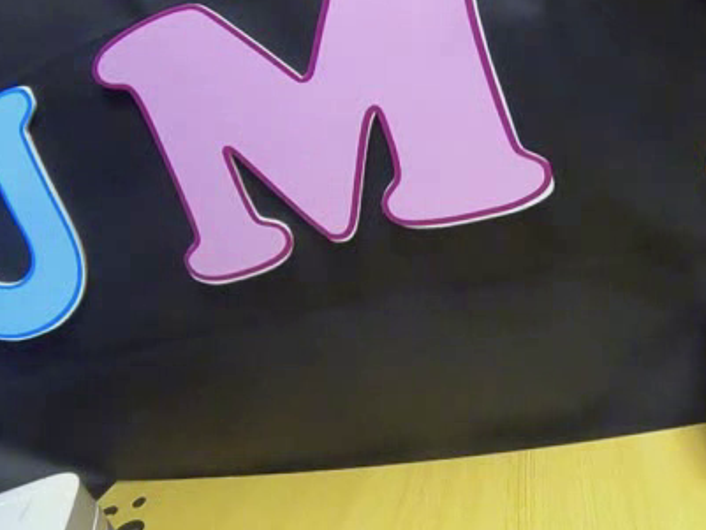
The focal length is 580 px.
Can you tell if point [629, 493] is closer to the camera than point [192, 426]? Return a boolean.

True

How far back from the lens is point [74, 58]? A rough figure will do.

19 in.

From where this photo was taken, how far away is point [301, 187]? A rough figure will do.

20 in.

Which of point [219, 384] and point [143, 210] is the camera farther from?

Point [219, 384].

How far into the scene is point [300, 291], counting from the camera? A rough figure will do.

23 in.

